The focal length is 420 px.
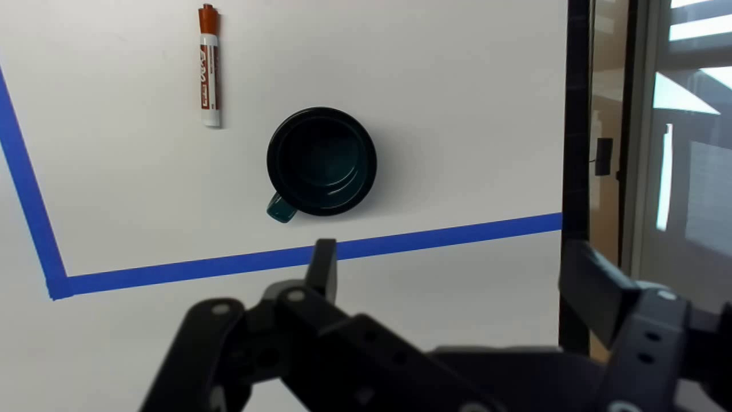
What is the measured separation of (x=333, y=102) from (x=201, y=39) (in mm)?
147

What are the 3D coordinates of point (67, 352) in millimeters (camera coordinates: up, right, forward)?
(-178, -371, 516)

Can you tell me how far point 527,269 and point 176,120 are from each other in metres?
0.464

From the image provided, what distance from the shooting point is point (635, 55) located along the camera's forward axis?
1225 millimetres

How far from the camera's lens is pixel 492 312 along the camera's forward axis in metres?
0.568

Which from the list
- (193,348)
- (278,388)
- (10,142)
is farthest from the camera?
(278,388)

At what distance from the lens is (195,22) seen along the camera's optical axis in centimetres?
42.9

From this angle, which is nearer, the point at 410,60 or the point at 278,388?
the point at 410,60

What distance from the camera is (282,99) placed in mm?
459

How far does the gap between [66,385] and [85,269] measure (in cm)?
16.7

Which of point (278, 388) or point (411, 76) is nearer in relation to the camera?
point (411, 76)

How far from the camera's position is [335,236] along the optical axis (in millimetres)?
511

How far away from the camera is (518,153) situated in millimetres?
507

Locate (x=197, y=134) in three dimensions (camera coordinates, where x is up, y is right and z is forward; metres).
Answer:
(0.081, -0.188, 0.459)

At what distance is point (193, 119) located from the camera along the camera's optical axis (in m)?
0.454

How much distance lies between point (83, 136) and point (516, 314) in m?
0.566

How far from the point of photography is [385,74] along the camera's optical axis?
46.4 cm

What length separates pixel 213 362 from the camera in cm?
8.9

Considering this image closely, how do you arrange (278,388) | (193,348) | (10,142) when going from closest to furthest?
1. (193,348)
2. (10,142)
3. (278,388)

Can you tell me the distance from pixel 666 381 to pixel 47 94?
0.545m

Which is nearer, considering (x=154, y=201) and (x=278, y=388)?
(x=154, y=201)

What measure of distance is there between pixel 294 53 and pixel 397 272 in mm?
286

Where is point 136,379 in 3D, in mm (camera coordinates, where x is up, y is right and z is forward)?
(-220, -298, 537)
